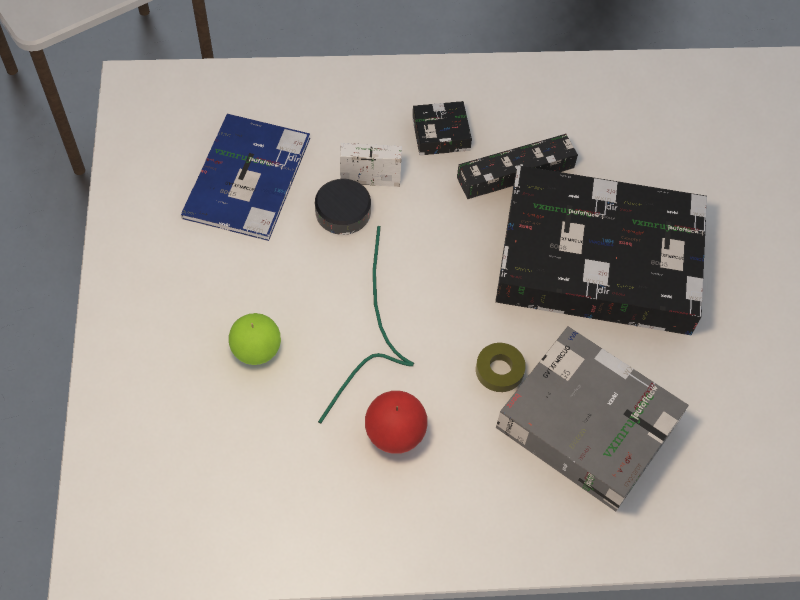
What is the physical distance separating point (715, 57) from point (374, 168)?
643 millimetres

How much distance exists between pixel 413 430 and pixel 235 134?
59.6 cm

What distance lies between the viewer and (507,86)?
1836 millimetres

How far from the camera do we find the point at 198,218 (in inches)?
65.74

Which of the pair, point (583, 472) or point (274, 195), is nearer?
point (583, 472)

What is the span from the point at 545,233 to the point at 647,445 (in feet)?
1.151

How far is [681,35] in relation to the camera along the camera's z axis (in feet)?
9.788

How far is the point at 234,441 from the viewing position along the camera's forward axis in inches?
59.23

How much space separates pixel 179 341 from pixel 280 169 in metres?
0.324

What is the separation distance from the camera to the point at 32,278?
8.336 ft

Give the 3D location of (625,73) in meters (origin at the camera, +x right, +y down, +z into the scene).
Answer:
(0.378, -0.380, 1.858)

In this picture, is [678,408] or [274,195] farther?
[274,195]

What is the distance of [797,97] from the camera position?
1.844m

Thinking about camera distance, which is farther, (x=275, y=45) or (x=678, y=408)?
(x=275, y=45)

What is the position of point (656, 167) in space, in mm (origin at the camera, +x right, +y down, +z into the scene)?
(408, -211, 1761)

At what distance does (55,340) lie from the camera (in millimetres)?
2463

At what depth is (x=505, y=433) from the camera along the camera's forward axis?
1.518 meters

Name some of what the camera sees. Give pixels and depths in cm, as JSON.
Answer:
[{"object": "book", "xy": [246, 177], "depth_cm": 171.1}]
